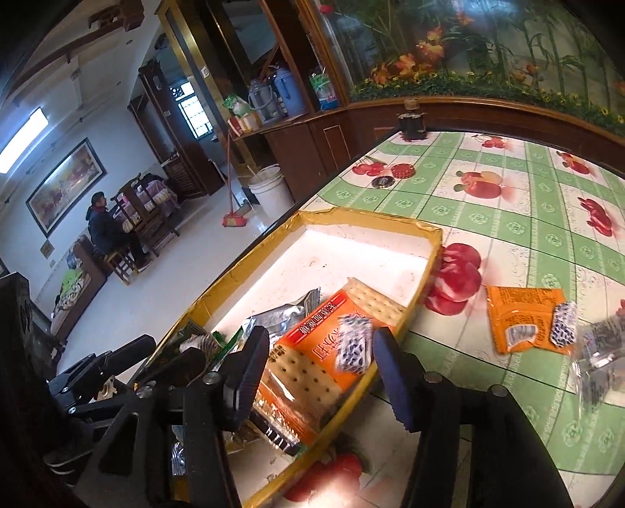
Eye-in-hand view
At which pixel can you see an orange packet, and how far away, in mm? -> (520, 321), 128 millimeters
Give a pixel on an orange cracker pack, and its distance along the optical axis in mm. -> (313, 375), 132 millimeters
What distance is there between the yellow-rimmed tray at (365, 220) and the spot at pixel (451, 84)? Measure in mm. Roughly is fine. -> Going straight from the yellow-rimmed tray at (365, 220) to the spot at pixel (451, 84) covers 1131 millimeters.
